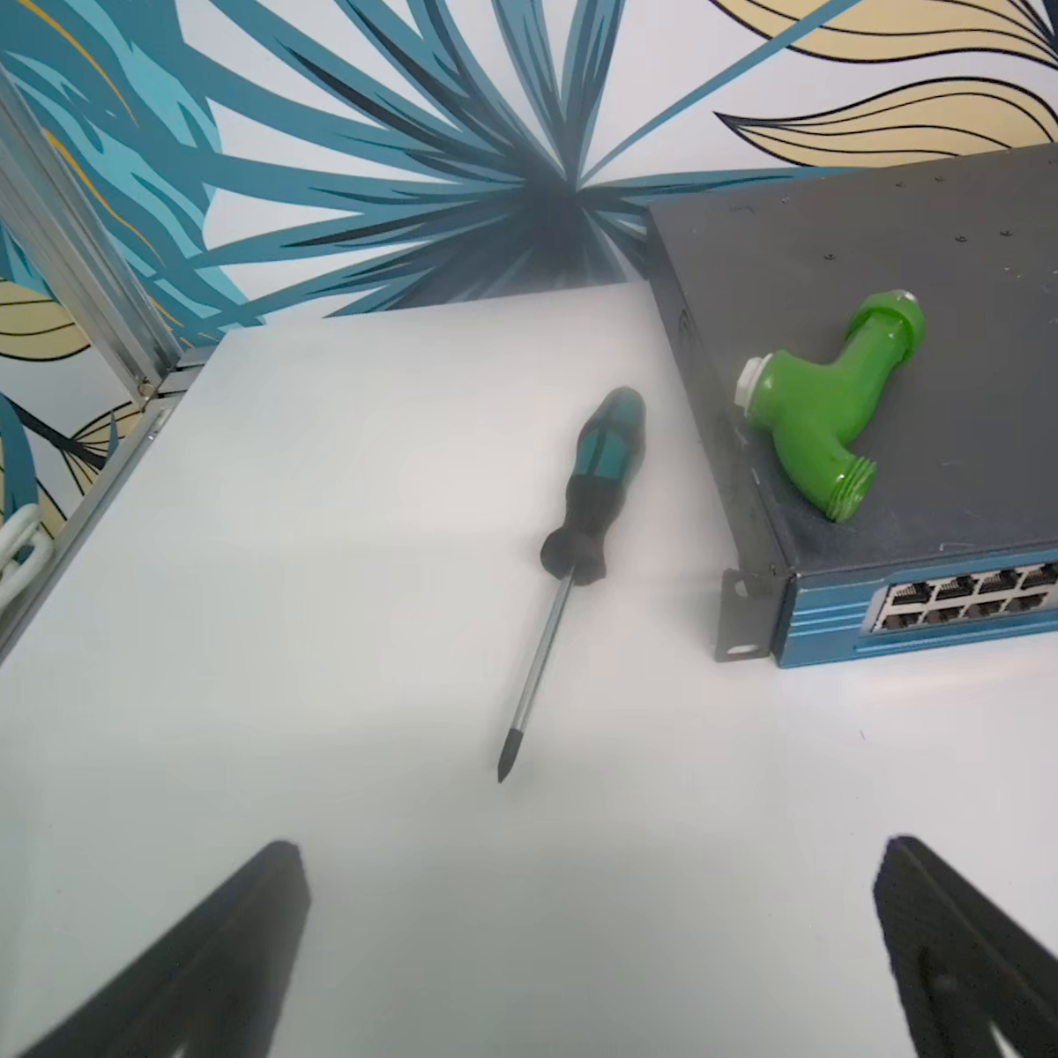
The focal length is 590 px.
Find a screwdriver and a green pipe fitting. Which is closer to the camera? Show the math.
Screwdriver: pixel (610, 438), depth ≈ 25.0 cm
Green pipe fitting: pixel (804, 402), depth ≈ 19.6 cm
Depths: 19.6 < 25.0
Answer: green pipe fitting
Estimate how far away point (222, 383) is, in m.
0.363
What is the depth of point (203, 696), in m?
0.220
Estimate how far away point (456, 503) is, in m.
0.275
